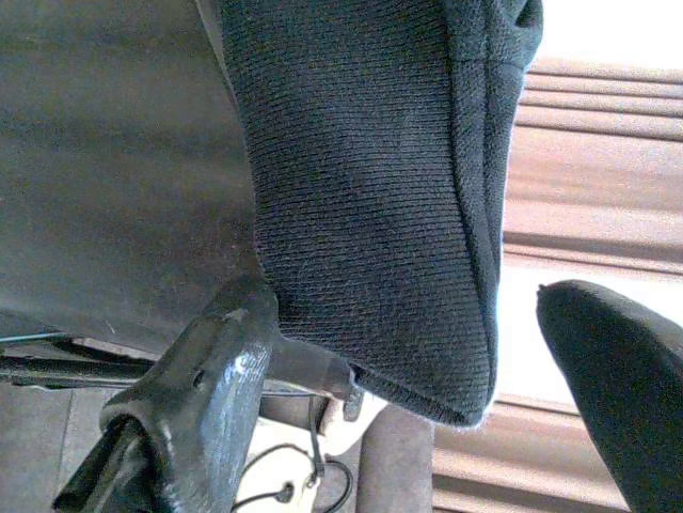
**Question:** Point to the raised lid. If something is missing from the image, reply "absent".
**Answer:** absent

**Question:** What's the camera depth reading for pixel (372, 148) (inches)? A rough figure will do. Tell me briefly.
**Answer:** The camera sees pixel (372, 148) at a depth of 4 in.

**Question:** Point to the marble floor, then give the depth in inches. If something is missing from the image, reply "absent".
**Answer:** absent

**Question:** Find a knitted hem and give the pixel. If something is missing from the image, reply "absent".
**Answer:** (363, 214)

